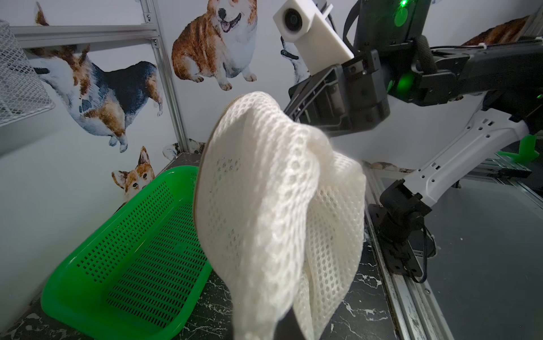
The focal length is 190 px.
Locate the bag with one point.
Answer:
(264,191)

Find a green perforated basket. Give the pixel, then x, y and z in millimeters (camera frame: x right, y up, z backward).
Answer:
[58,294], at (-343, -199, -315)

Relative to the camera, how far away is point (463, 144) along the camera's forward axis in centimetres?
37.7

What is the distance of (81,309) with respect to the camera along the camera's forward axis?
323 mm

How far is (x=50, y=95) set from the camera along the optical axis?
15.58 inches

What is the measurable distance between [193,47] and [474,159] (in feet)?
2.621

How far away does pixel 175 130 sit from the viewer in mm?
807

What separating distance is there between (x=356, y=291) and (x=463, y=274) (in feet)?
0.868

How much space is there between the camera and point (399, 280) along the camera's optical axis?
16.85 inches

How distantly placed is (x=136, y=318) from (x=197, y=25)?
73.6 centimetres

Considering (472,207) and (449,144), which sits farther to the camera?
(472,207)

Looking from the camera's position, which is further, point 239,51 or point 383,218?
point 239,51

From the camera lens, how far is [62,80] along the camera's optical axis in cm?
41.4

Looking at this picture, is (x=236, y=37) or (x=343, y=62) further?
(x=236, y=37)

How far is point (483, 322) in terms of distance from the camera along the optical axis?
37.0 cm

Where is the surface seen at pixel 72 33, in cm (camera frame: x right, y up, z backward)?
(-41.1, 26.6, -40.4)

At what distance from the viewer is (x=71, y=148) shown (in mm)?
446

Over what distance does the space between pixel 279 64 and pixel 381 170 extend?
535 mm

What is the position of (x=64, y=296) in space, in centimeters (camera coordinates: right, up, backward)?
(-34.2, -20.8, -32.3)
